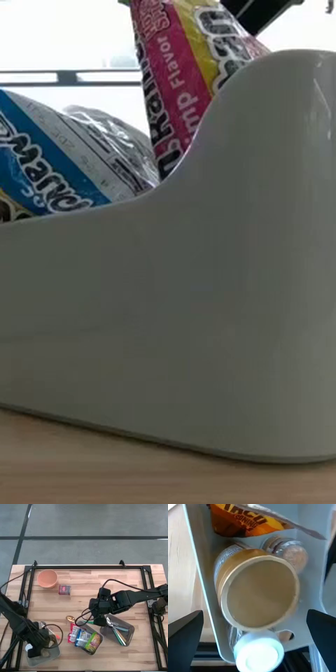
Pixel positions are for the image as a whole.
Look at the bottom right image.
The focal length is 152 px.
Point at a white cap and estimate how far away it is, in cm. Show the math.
Pixel: (258, 653)
Endpoints: (233, 650), (283, 650)
Span in pixels = 283 − 233 = 50 px
True span ≈ 4.4 cm
Depth = focal length × true span ÷ span in pixels = 152 × 4.4 ÷ 50 = 13.4 cm
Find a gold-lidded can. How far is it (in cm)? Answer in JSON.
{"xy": [258, 592], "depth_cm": 11.7}
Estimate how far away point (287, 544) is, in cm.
18.0
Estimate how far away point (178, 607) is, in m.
0.217
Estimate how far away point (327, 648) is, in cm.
8.5
